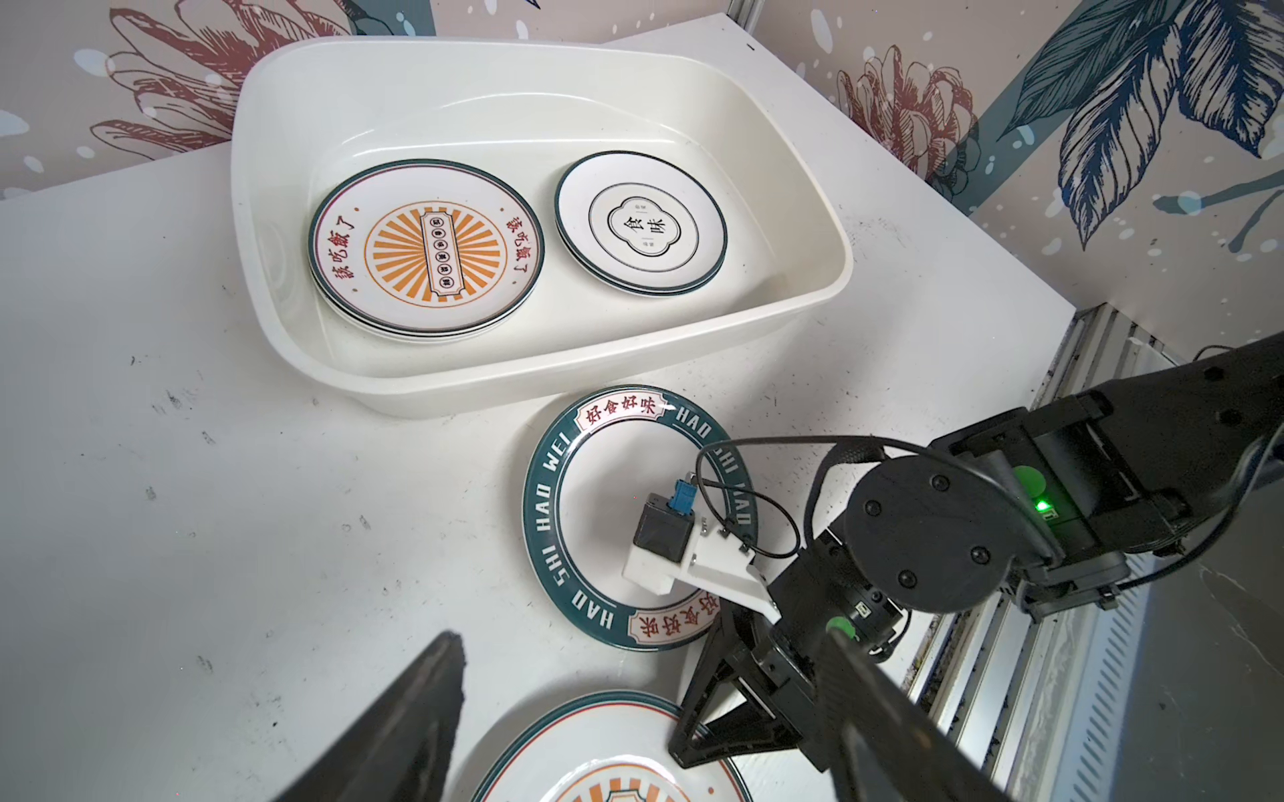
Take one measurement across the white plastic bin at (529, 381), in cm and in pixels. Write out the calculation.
Actual size ≈ 46.6 cm
Edge pixels: (234, 225), (846, 235)
Size in the image = √((846 - 234)² + (235 - 225)²) = 612 px
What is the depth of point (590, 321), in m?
0.42
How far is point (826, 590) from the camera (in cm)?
24.6
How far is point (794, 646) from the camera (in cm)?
24.4
